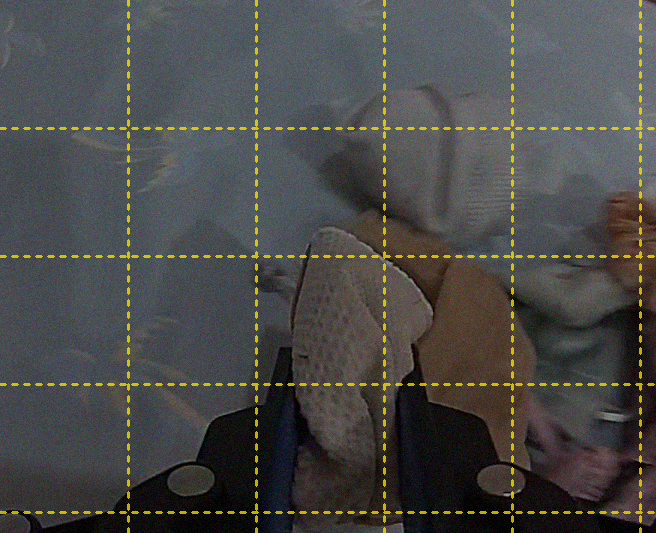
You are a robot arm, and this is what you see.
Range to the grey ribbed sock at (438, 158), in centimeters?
18.8 centimetres
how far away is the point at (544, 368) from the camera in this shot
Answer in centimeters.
18.8 centimetres
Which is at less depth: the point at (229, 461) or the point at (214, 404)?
the point at (229, 461)
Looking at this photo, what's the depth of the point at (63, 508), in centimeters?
14.7 centimetres
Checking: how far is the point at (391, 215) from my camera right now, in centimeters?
20.1 centimetres
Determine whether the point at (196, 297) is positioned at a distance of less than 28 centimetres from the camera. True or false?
true
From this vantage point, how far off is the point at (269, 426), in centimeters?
9.5 centimetres
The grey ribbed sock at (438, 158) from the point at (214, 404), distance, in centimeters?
10.2 centimetres
